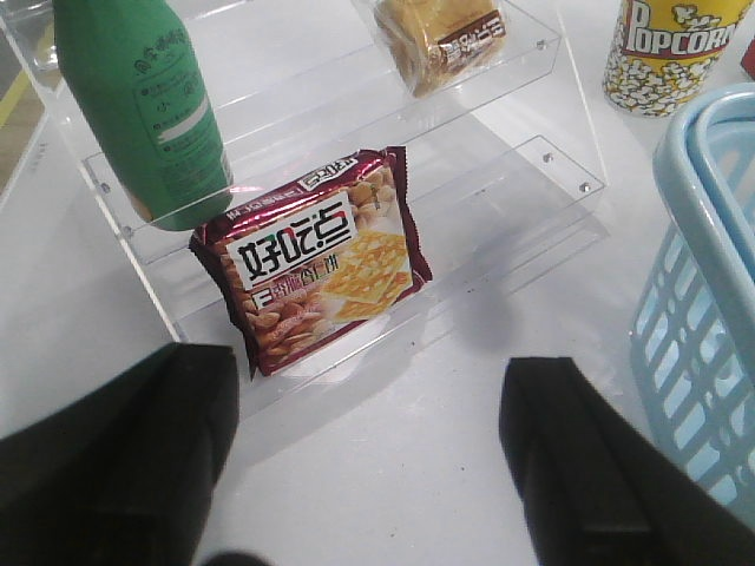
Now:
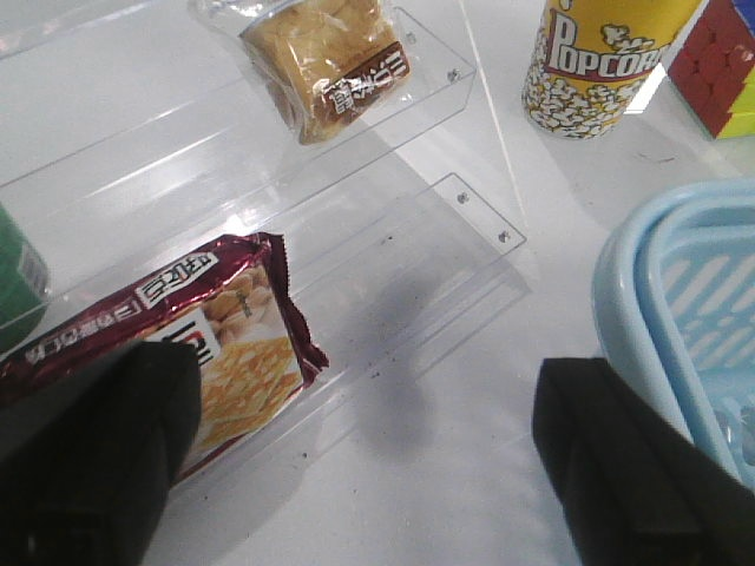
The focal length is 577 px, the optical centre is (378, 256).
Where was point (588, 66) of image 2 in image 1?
[661, 45]
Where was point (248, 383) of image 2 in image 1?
[372, 271]
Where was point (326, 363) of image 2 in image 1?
[430, 277]
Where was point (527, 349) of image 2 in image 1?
[605, 278]
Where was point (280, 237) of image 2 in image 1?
[403, 149]
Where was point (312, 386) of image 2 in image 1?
[418, 293]
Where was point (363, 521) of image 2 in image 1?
[461, 396]
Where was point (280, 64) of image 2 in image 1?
[405, 24]
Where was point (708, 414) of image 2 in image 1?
[737, 219]
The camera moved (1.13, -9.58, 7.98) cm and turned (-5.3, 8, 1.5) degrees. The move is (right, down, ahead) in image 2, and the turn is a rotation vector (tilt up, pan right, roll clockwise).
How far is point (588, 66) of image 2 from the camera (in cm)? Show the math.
Same point in image 1: (661, 45)
Lens distortion: small
With the camera's turn undone = (661, 45) rotated by (5.3, -8, -1.5) degrees = (569, -10)
Shift in y = -10 - 66 = -76 px
Pixels from centre = -10 - 256 = -266 px
Depth = (focal length × move down - pixels from centre × move ahead) / shift = (577 × (-9.58) - (-266) × 7.98) / (-76) = (-5527.66 - (-2122.68)) / (-76) = -3404.98 / (-76) = 44.8 cm
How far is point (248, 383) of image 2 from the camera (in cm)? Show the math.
Same point in image 1: (372, 271)
Lens distortion: small
With the camera's turn undone = (372, 271) rotated by (5.3, -8, -1.5) degrees = (290, 219)
Shift in y = 219 - 383 = -164 px
Pixels from centre = 219 - 256 = -37 px
Depth = (focal length × move down - pixels from centre × move ahead) / shift = (577 × (-9.58) - (-37) × 7.98) / (-164) = (-5527.66 - (-295.26)) / (-164) = -5232.4 / (-164) = 31.9 cm
